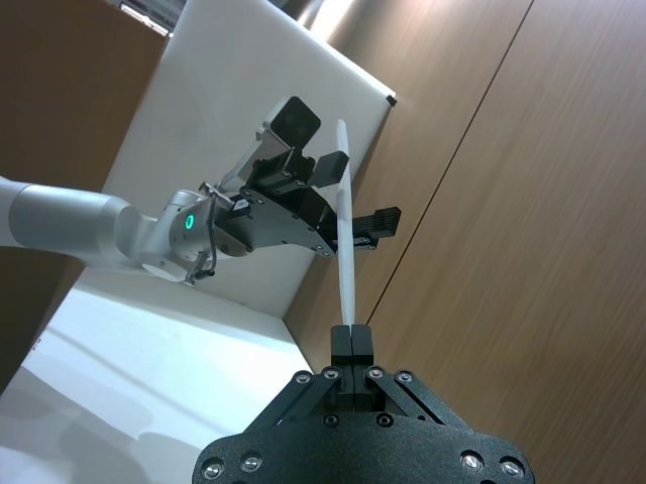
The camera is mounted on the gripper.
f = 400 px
Out of point (123,71) and point (388,406), the one further from the camera is point (123,71).
Point (404,145) appears at a camera distance of 90.4 centimetres.
The camera sees point (211,103) at a depth of 89.3 centimetres.
Seen from the camera, point (177,405) lies at a depth of 55.4 centimetres.
Measured from the camera, point (440,59) is 90.1 centimetres away.
In camera coordinates, point (441,187) has a depth of 73.4 centimetres.
From point (440,59) to point (404,145) it is 21.4 centimetres.
